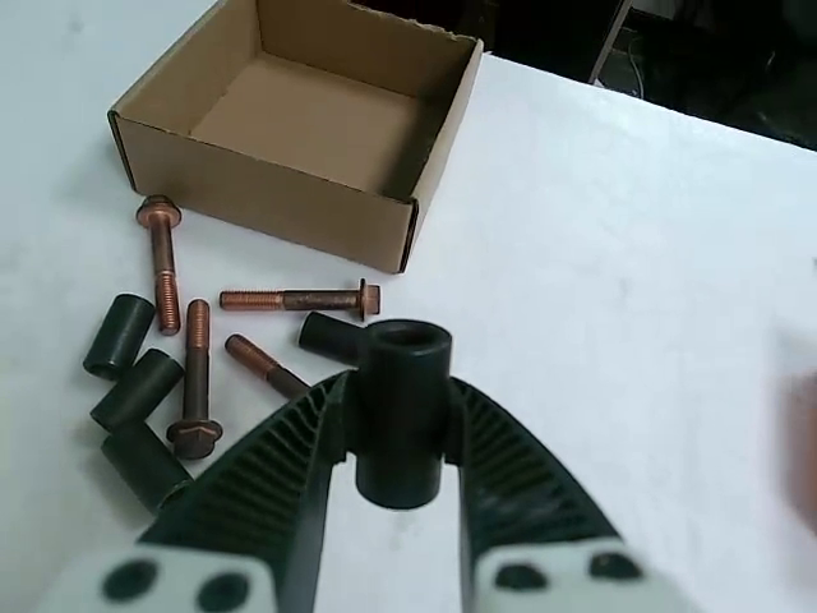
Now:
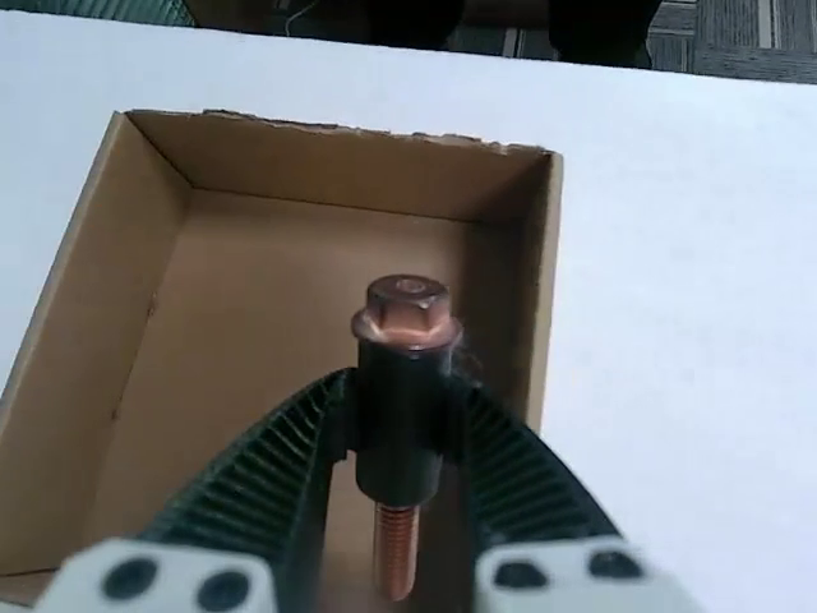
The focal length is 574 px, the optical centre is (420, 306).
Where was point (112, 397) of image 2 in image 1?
[191, 122]
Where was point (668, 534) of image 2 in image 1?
[512, 243]
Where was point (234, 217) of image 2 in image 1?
[282, 69]
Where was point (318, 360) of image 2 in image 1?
[323, 138]
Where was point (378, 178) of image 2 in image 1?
[380, 53]
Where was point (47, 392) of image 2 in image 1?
[175, 77]
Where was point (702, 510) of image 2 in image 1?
[532, 238]
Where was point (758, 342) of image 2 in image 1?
[574, 181]
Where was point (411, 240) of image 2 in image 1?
[389, 101]
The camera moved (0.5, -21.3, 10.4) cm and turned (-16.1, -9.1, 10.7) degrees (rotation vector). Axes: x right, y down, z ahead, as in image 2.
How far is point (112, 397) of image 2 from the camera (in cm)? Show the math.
In image 1: (191, 122)
Lens distortion: small
Corrected for the turn = (191, 122) rotated by (16.1, 9.1, -10.7) degrees = (222, -17)
Disparity in y = -17 - 397 = -414 px
Pixels from centre = -17 - 306 = -323 px
Depth = (focal length * move down - pixels from centre * move ahead) / disparity = (574 * (-21.3) - (-323) * 10.4) / (-414) = (-12226.2 - (-3359.2)) / (-414) = -8867 / (-414) = 21.4 cm
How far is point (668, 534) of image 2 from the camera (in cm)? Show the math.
In image 1: (512, 243)
Lens distortion: small
Corrected for the turn = (512, 243) rotated by (16.1, 9.1, -10.7) degrees = (589, 36)
Disparity in y = 36 - 534 = -498 px
Pixels from centre = 36 - 306 = -270 px
Depth = (focal length * move down - pixels from centre * move ahead) / disparity = (574 * (-21.3) - (-270) * 10.4) / (-498) = (-12226.2 - (-2808)) / (-498) = -9418.2 / (-498) = 18.9 cm
